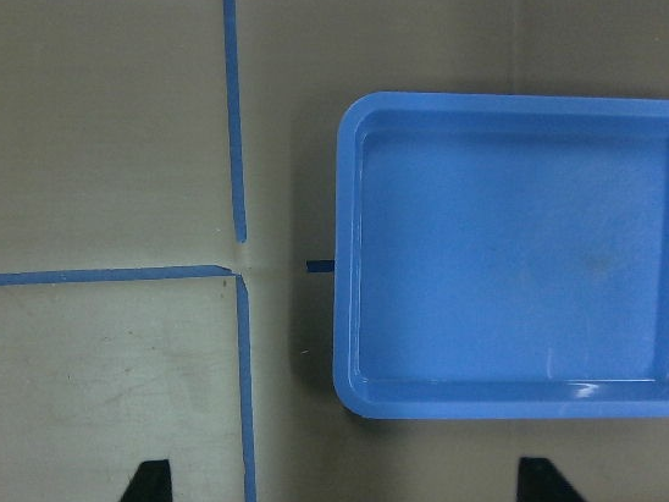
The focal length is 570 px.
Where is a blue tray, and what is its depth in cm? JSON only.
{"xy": [513, 241], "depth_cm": 49.4}
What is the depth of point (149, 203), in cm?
47.7
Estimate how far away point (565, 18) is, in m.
0.481
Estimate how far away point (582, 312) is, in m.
0.502
